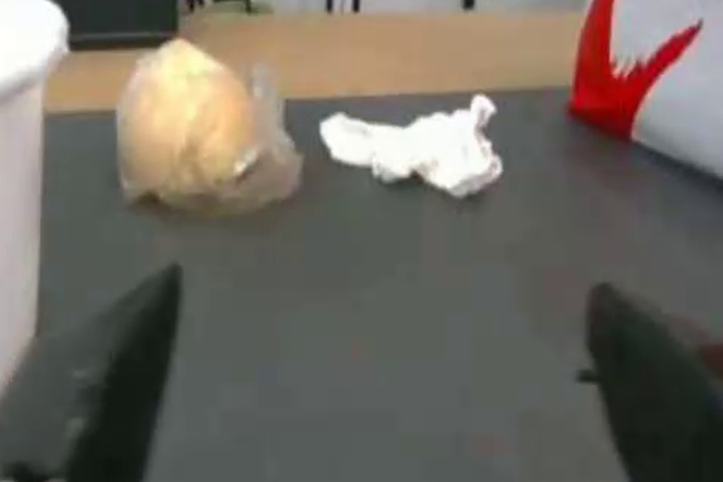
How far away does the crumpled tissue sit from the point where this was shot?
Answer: It's 0.419 meters away.
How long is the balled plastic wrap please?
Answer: I'd say 0.095 meters.
